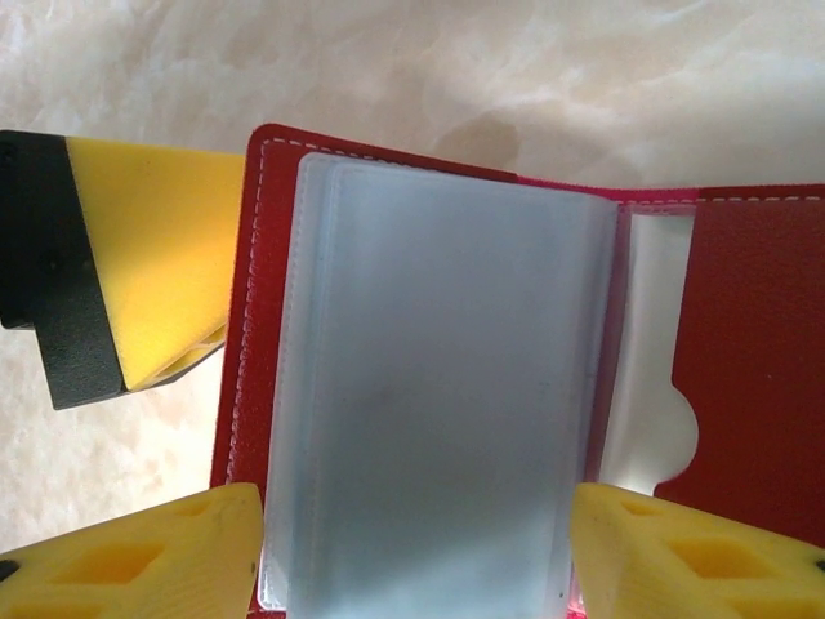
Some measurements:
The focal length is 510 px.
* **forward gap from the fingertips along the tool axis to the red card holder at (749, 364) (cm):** 1.6
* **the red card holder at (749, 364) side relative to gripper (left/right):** right
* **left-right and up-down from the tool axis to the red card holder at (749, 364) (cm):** right by 6.6, up by 2.0
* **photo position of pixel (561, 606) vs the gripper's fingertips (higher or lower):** lower
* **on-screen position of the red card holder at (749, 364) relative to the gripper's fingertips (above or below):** above
